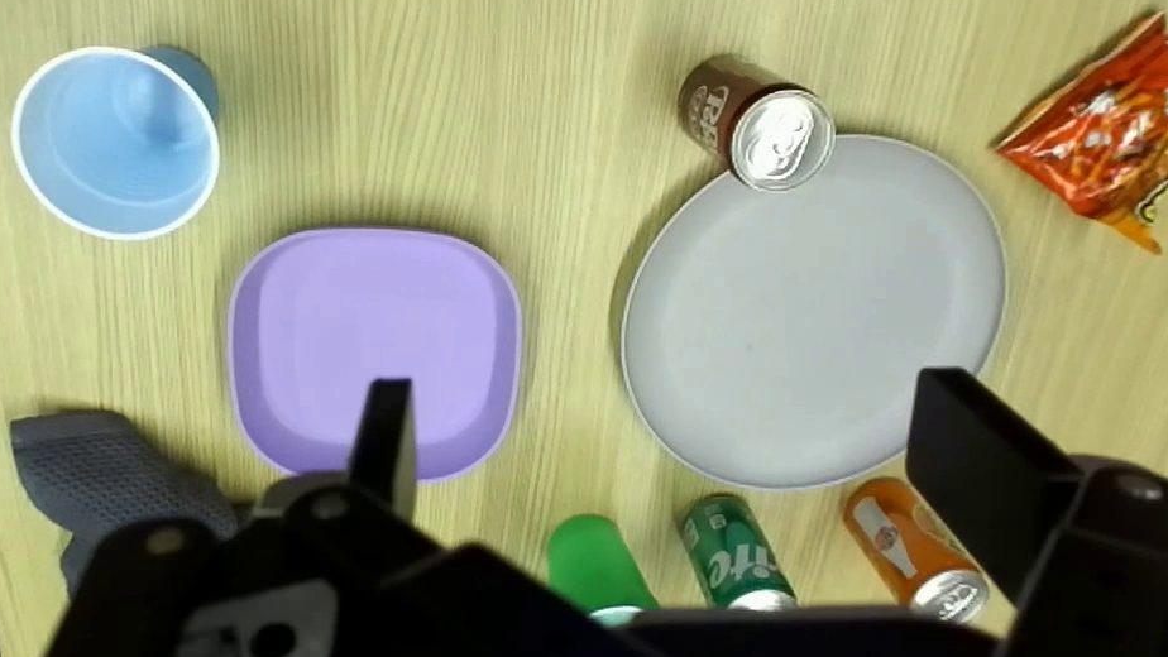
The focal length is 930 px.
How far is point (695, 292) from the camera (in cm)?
61.5
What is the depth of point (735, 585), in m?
0.606
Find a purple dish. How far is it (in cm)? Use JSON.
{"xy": [376, 330], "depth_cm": 60.8}
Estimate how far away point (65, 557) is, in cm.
63.5
